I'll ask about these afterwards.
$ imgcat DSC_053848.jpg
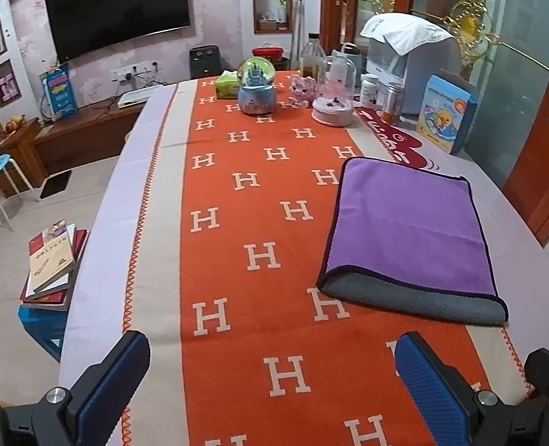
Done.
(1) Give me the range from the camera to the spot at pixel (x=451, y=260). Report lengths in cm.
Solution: Roughly 40.4 cm.
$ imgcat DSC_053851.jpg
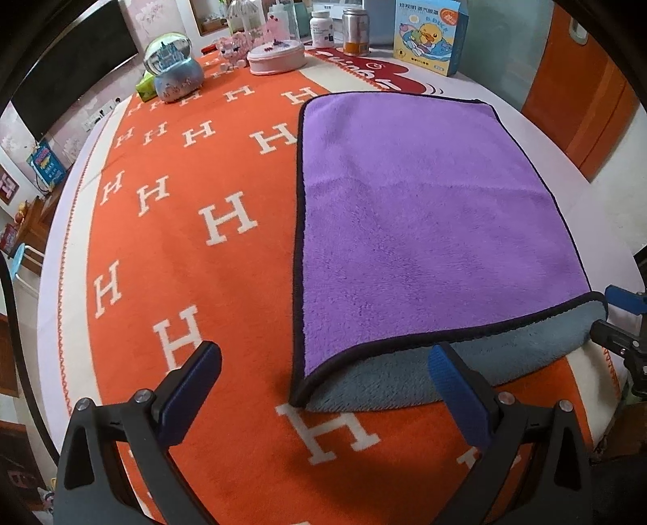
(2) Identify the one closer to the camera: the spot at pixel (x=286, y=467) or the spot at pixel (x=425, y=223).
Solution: The spot at pixel (x=286, y=467).
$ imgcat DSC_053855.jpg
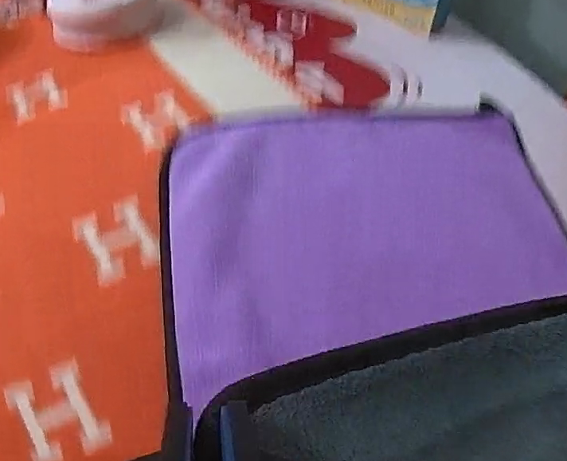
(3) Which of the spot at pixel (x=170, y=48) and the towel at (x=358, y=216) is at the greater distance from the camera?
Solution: The spot at pixel (x=170, y=48).
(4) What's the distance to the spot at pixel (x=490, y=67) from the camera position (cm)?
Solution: Roughly 45.6 cm.
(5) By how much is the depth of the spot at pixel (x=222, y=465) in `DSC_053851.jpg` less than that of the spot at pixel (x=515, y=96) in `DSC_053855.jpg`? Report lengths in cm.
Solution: 31.2 cm.
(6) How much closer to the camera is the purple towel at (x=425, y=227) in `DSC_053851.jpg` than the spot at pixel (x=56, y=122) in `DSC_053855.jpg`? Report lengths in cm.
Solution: 16.9 cm.
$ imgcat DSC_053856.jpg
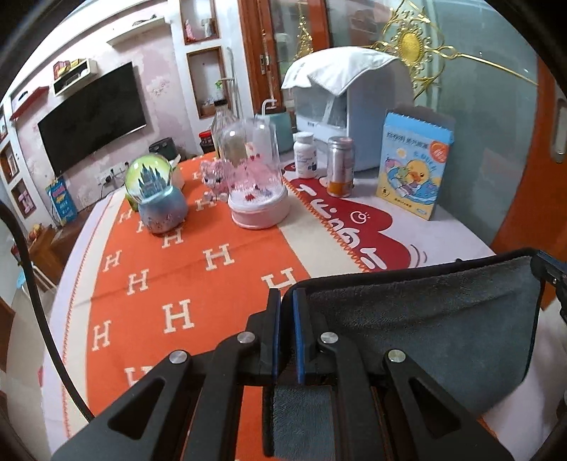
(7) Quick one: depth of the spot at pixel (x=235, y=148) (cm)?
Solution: Roughly 29.7 cm.
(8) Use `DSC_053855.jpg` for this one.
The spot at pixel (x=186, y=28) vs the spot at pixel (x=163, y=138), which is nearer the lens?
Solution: The spot at pixel (x=163, y=138).
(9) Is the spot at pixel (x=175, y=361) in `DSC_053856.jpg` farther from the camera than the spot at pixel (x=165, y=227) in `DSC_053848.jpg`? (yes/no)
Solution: No.
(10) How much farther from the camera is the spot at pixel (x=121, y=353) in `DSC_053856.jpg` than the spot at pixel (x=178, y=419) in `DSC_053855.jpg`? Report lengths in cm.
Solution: 10.3 cm.
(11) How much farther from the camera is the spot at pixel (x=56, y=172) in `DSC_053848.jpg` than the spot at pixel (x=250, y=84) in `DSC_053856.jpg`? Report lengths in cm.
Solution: 79.6 cm.
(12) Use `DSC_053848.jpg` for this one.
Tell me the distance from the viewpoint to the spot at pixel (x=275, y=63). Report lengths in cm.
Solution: Roughly 182.6 cm.
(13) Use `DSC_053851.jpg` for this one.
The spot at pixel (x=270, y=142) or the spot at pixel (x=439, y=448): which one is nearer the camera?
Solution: The spot at pixel (x=439, y=448).
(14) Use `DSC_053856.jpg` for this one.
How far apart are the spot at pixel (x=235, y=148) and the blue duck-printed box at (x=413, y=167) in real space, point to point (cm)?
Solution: Roughly 29.6 cm.
